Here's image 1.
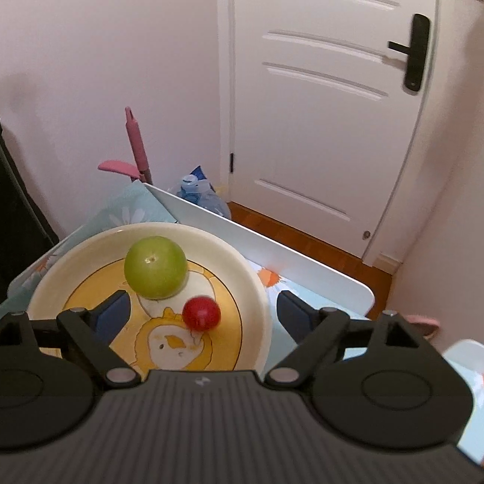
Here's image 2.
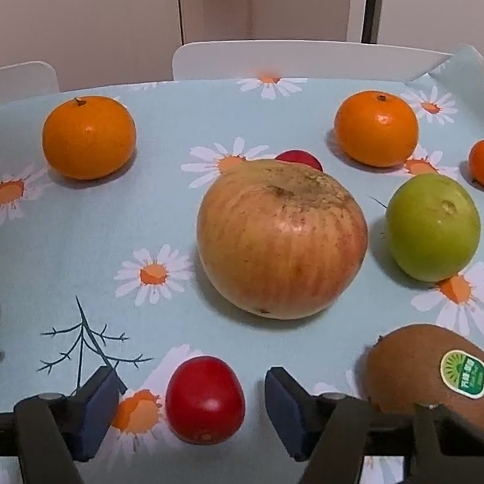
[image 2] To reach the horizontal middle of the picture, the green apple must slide left.
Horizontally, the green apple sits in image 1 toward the left.
